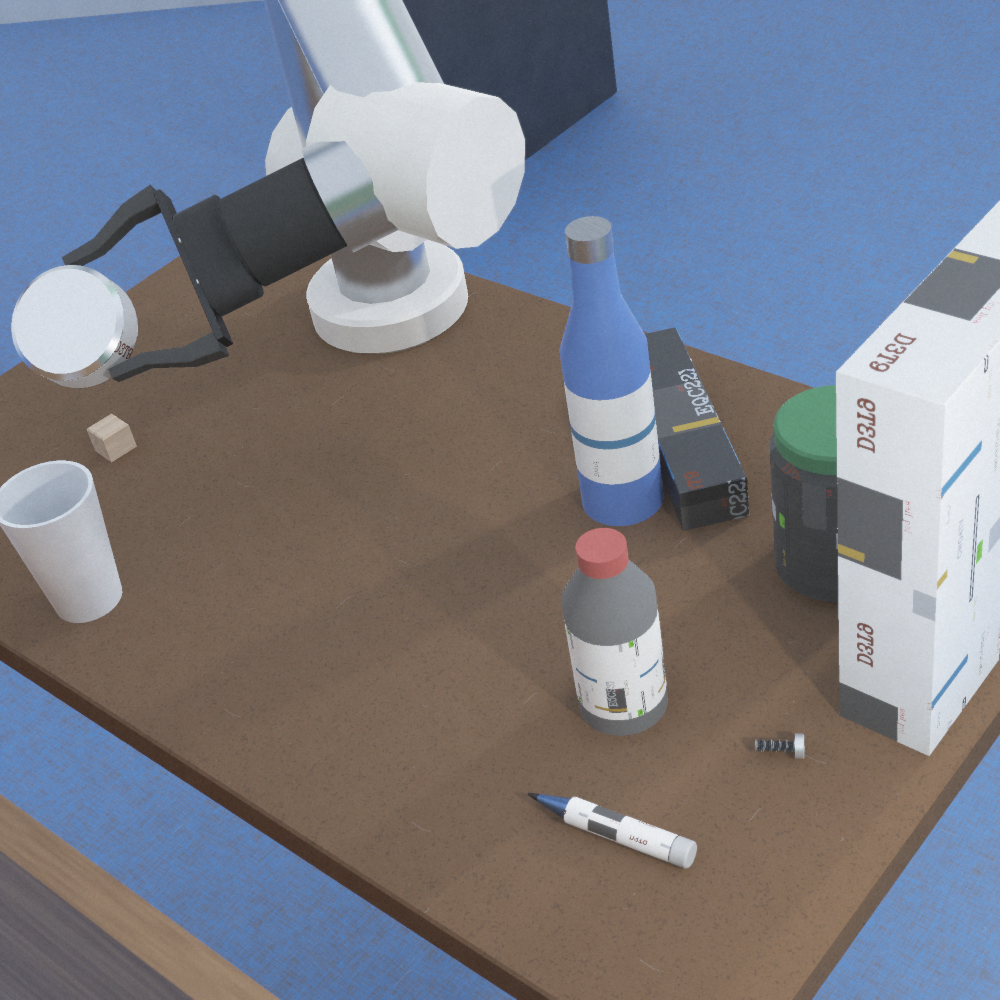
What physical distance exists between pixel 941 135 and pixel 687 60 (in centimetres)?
61.4

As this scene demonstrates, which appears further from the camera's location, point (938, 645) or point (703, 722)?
point (703, 722)

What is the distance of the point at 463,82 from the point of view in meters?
2.819

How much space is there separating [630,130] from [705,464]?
2.071 metres

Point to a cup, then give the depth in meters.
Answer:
(63,541), 1.085 meters

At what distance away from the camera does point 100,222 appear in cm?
310.1

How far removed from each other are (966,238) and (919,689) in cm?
25.8

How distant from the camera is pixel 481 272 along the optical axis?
9.047 feet

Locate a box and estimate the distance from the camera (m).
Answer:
[692, 440], 1.140 m

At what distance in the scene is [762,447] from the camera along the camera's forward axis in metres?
1.180

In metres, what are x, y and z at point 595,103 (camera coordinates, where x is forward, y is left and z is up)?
(3.145, -0.191, 0.792)

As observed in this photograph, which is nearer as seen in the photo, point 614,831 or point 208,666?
point 614,831

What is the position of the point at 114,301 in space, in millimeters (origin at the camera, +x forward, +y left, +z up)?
(1121, 275, 141)

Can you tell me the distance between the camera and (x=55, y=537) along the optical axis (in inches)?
42.52

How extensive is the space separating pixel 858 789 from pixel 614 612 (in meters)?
0.179

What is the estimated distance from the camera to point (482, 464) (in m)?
1.214

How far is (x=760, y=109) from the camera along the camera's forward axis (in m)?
3.053

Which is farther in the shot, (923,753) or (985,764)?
(985,764)

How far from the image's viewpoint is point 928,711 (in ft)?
3.008
